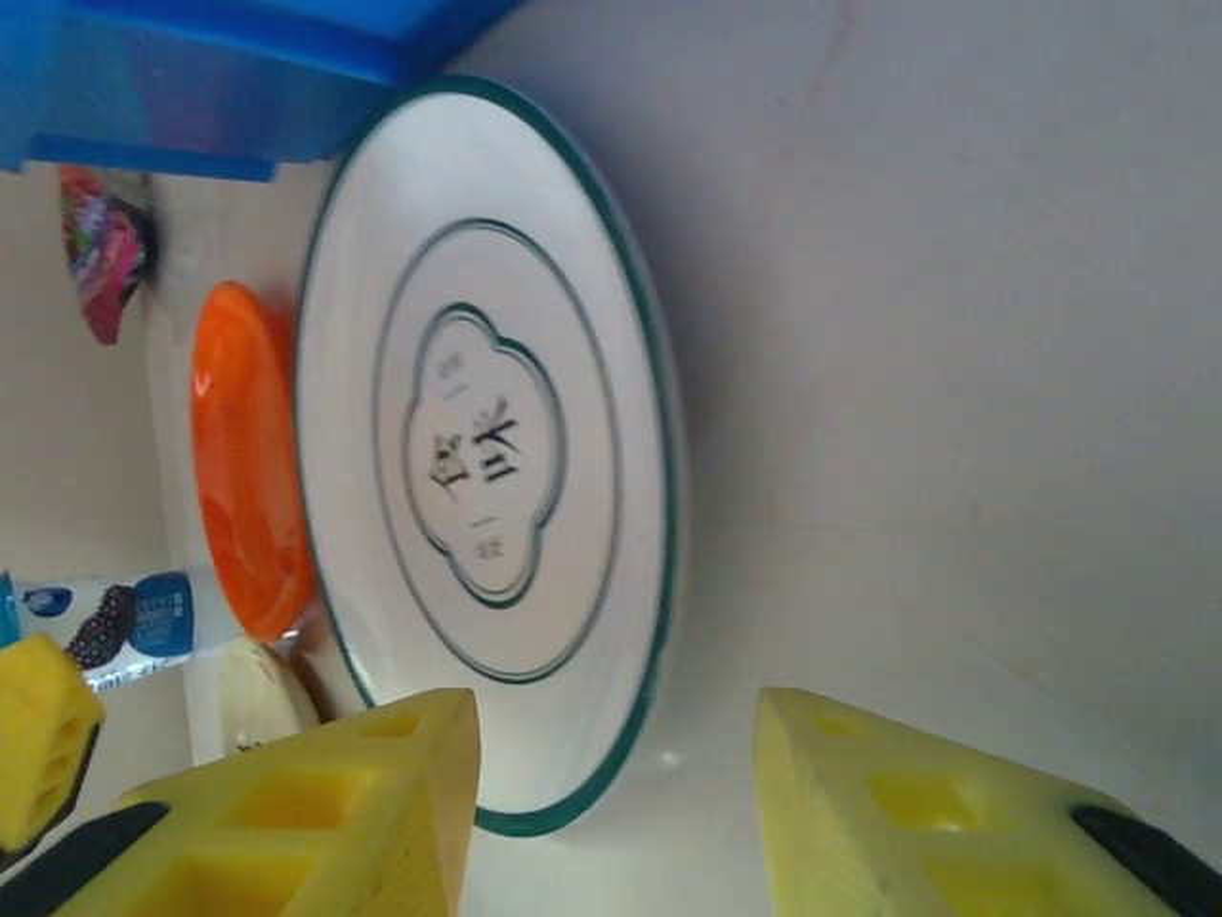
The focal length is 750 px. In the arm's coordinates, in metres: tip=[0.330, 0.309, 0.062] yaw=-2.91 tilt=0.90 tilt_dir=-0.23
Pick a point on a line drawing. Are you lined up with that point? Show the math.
Line drawing: at (487, 459)
Where the gripper would land if lowered straight down: (830, 640)
Gap right in the image ≈ -0.095 m
Gap up in the image ≈ 0.022 m
Image right, in the arm's axes = (cos(yaw), sin(yaw)) = (cos(-2.91), sin(-2.91)) = (-0.973, -0.230)
Image up, in the arm's axes = (-sin(yaw), cos(yaw)) = (0.230, -0.973)
Move = gap right · image right + gap up · image up = -0.095 · (-0.973, -0.230) + 0.022 · (0.230, -0.973) = (0.097, 0.000) m
Target = tip + move = (0.330, 0.309) + (0.097, 0.000) = (0.427, 0.309) m
Length of the move = √(0.097² + 0.000²) = 0.097 m
Lined up (within 0.02 m)? 0.097 ≥ 0.02, so no
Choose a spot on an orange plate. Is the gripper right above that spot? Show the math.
Orange plate: at (249, 469)
Where the gripper would land if lowered straight down: (830, 640)
Gap right in the image ≈ -0.301 m
Gap up in the image ≈ 0.000 m
Image right, in the arm's axes = (cos(yaw), sin(yaw)) = (cos(-2.91), sin(-2.91)) = (-0.973, -0.230)
Image up, in the arm's axes = (-sin(yaw), cos(yaw)) = (0.230, -0.973)
Move = gap right · image right + gap up · image up = -0.301 · (-0.973, -0.230) + 0.000 · (0.230, -0.973) = (0.293, 0.069) m
Target = tip + move = (0.330, 0.309) + (0.293, 0.069) = (0.623, 0.378) m
Length of the move = √(0.293² + 0.069²) = 0.301 m
Lined up (within 0.02 m)? 0.301 ≥ 0.02, so no
